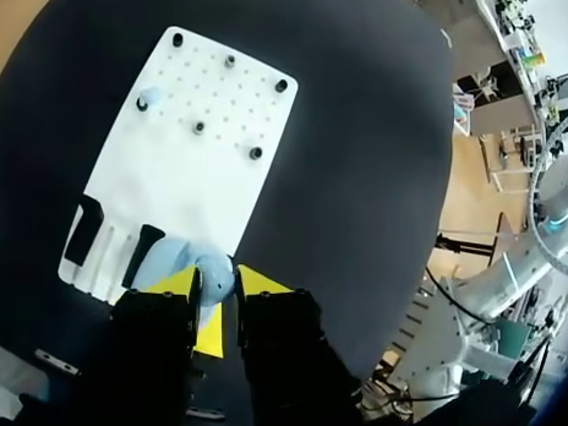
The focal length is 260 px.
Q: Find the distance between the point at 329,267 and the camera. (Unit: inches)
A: 12.0
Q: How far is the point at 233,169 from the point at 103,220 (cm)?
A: 13.7
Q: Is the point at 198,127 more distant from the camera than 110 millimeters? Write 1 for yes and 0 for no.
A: 1
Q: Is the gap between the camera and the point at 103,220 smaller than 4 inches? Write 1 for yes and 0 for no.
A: 0
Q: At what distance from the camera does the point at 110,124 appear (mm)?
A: 201
